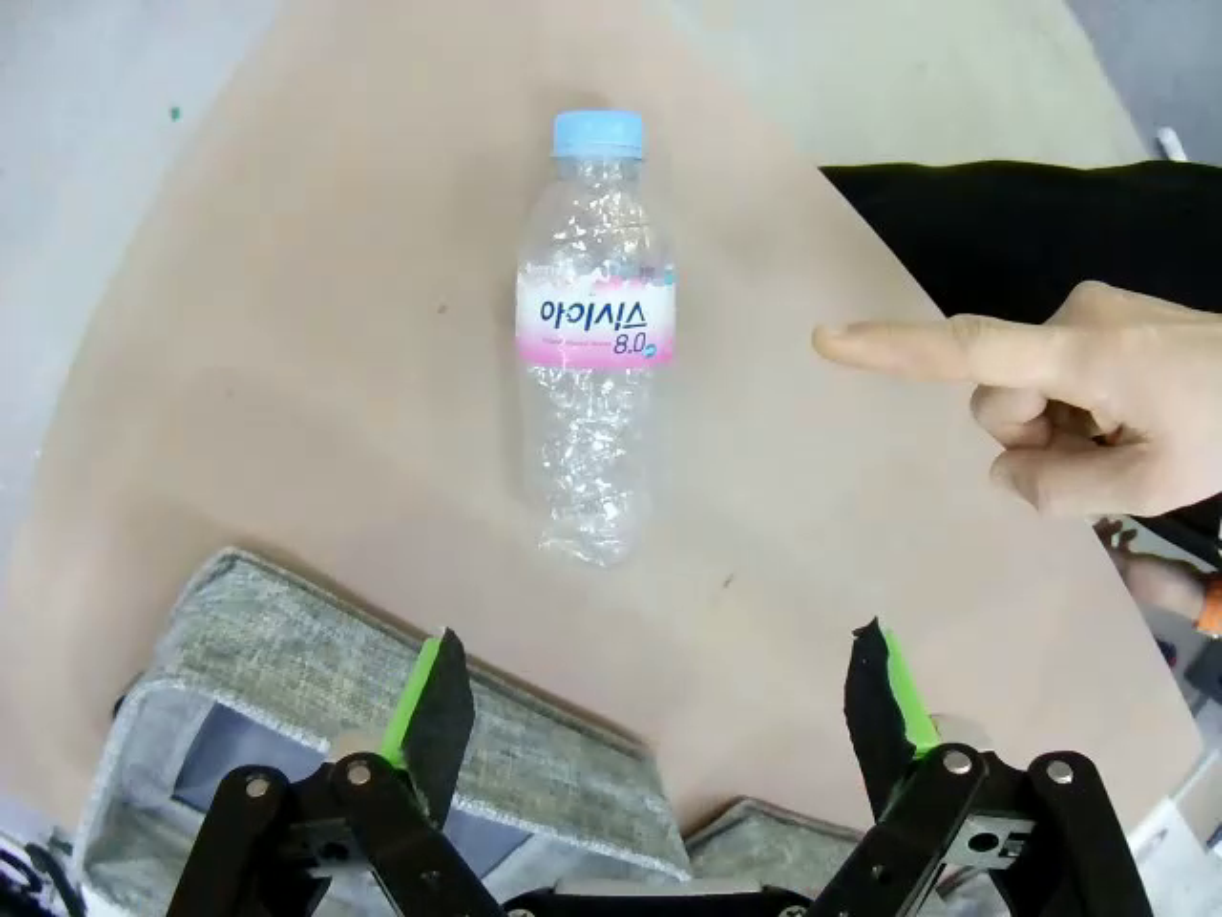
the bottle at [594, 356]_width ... 2.2 in
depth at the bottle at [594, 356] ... 9.2 in
